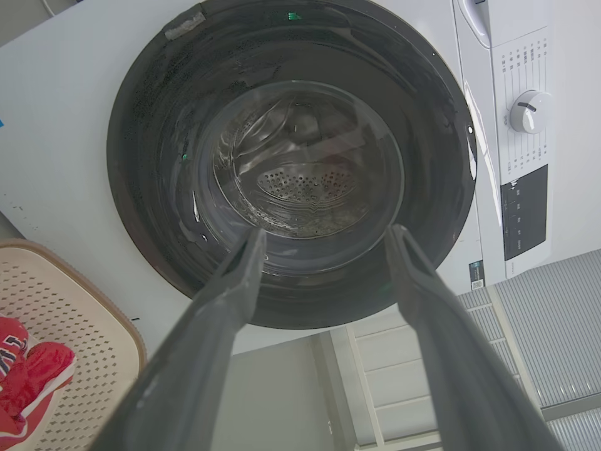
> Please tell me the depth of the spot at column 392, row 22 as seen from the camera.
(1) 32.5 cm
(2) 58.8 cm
(1) 32.5 cm
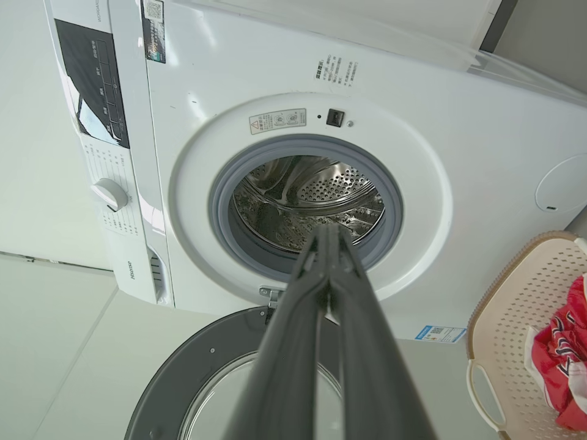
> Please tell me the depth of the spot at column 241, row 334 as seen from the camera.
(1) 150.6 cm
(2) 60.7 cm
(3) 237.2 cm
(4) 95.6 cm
(2) 60.7 cm
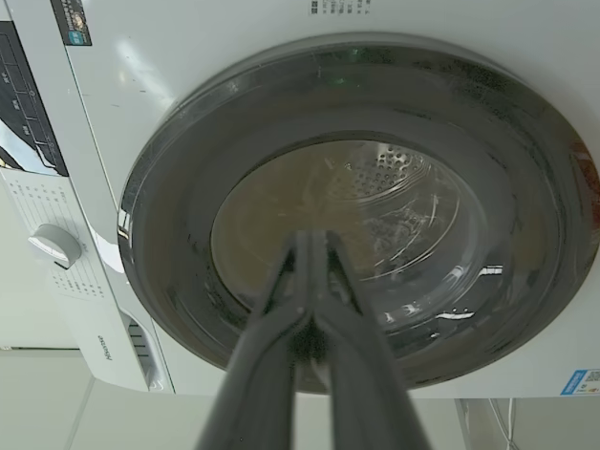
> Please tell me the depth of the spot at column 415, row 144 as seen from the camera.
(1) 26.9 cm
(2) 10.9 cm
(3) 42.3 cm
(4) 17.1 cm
(3) 42.3 cm
